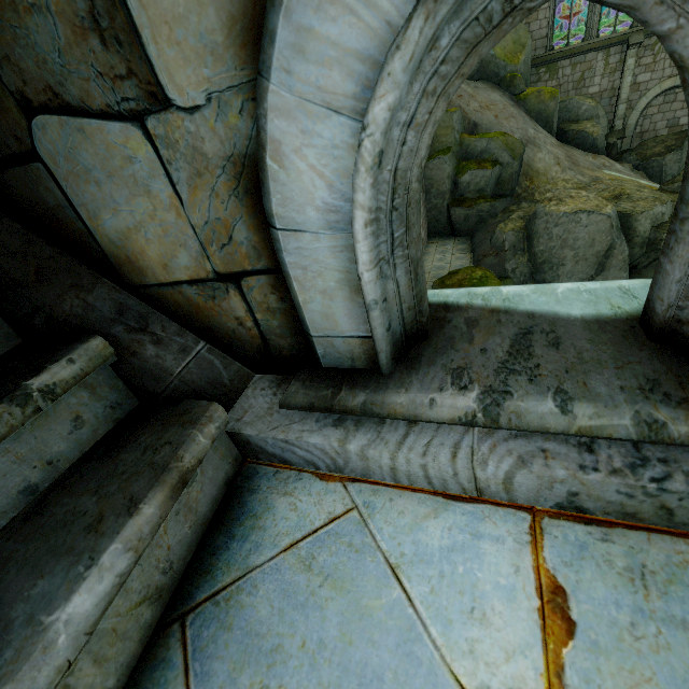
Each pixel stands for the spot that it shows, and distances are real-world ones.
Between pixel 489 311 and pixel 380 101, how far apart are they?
824 millimetres

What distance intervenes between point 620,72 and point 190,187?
93.3 feet

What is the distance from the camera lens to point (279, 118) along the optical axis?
75 cm

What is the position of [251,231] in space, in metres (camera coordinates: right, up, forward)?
(-0.27, 0.33, 1.01)

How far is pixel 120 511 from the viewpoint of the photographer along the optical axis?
83 cm

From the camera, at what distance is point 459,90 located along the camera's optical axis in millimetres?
17141

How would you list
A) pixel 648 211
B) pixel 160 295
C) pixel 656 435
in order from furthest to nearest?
pixel 648 211
pixel 160 295
pixel 656 435

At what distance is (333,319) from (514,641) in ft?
2.79

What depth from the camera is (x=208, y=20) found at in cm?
72

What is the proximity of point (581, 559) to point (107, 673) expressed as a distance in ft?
3.46

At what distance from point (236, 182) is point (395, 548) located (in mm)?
1040

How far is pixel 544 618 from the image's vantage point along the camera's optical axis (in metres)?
0.70

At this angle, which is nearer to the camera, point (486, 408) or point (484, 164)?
point (486, 408)

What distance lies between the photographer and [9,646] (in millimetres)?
642

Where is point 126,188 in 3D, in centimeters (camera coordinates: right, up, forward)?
(-67, 48, 105)

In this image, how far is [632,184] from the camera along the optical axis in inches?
611

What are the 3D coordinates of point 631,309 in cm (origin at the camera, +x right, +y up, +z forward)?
(90, 11, 108)

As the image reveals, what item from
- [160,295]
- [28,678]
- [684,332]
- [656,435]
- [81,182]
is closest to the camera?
[28,678]

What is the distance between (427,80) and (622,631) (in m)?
1.14

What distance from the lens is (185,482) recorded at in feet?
3.09

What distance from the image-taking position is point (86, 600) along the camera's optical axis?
2.28 feet

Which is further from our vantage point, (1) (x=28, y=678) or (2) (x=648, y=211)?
(2) (x=648, y=211)

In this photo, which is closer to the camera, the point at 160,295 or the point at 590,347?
the point at 590,347
